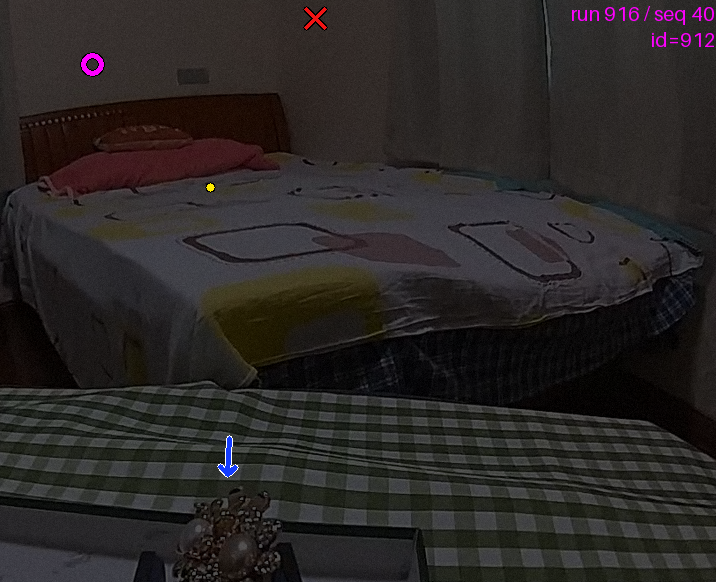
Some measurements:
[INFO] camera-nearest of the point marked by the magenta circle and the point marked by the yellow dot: point marked by the yellow dot
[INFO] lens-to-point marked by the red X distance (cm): 253
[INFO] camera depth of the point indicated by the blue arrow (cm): 34
